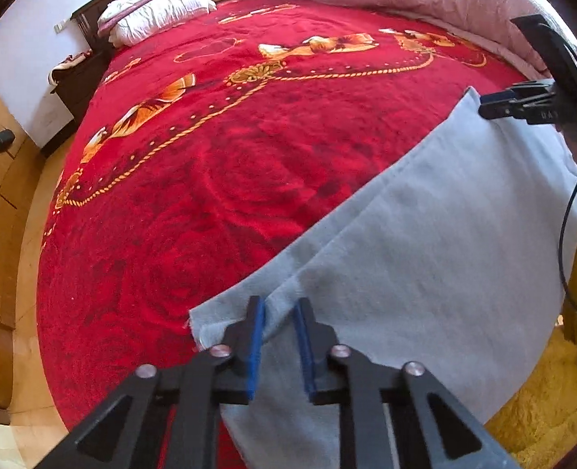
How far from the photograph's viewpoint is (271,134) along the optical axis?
18.4 centimetres

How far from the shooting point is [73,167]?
247mm

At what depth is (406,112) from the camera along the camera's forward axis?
186 mm

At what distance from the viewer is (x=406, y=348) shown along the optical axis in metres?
0.099

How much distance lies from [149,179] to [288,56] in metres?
0.258

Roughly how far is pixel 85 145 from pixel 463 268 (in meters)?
0.487

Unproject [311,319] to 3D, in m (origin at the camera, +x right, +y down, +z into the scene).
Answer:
(0.010, 0.035, 0.097)

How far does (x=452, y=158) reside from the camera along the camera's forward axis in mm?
144

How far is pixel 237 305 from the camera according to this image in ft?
0.397

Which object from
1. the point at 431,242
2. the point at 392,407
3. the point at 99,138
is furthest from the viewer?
the point at 99,138

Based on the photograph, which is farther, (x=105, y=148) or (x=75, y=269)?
(x=105, y=148)

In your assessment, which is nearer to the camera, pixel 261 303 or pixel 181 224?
pixel 261 303

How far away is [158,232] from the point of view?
153 mm

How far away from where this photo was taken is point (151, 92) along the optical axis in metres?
0.288

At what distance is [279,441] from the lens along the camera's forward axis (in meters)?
0.087

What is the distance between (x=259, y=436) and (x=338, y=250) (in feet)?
0.349

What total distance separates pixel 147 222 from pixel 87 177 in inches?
6.13

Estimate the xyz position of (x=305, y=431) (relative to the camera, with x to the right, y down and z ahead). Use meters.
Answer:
(0.009, 0.094, 0.088)

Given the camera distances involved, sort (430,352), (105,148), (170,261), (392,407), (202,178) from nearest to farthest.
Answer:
(392,407)
(430,352)
(170,261)
(202,178)
(105,148)

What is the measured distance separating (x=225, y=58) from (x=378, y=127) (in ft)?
0.933

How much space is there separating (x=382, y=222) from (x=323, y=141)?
3.23 inches

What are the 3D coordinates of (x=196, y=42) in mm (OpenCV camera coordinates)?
(-233, -514, 459)

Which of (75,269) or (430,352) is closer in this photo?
(430,352)
